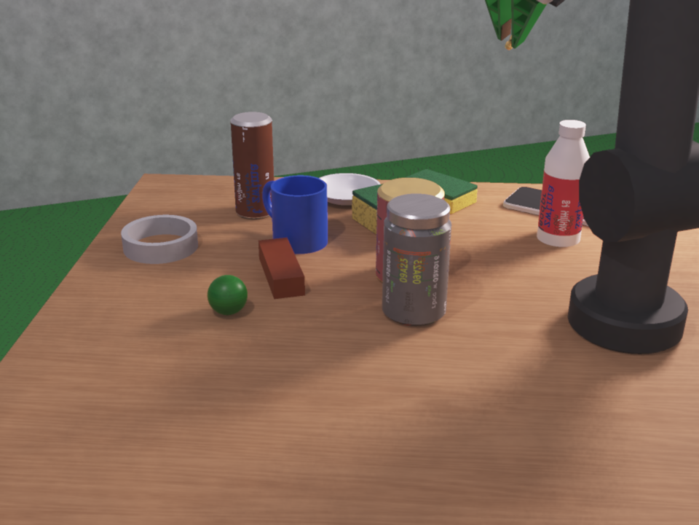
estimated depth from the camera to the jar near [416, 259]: 86 cm
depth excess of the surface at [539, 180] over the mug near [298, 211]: 263 cm
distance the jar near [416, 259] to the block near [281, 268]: 18 cm
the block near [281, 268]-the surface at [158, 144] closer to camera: the block near [281, 268]
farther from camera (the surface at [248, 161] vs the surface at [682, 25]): the surface at [248, 161]
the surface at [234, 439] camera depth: 73 cm
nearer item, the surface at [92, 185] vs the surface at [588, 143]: the surface at [92, 185]
